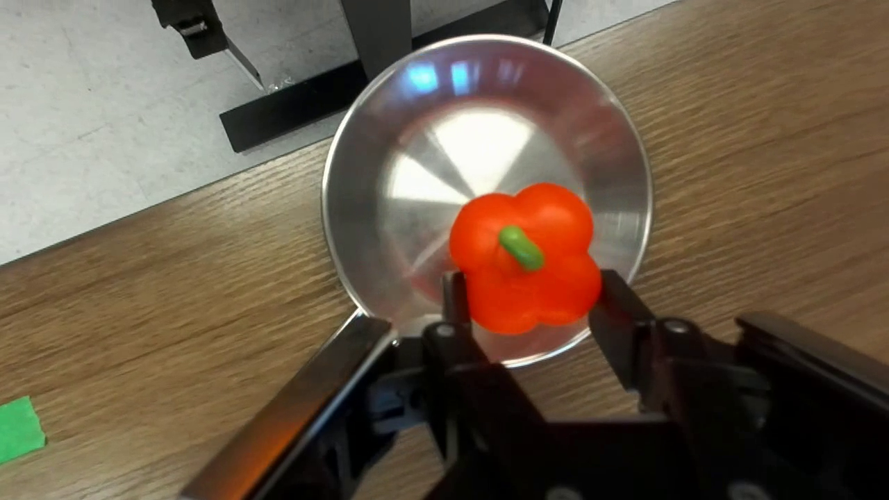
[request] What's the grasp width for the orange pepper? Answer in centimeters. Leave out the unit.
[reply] 3.9
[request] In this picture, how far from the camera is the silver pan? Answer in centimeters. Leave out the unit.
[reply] 22.6
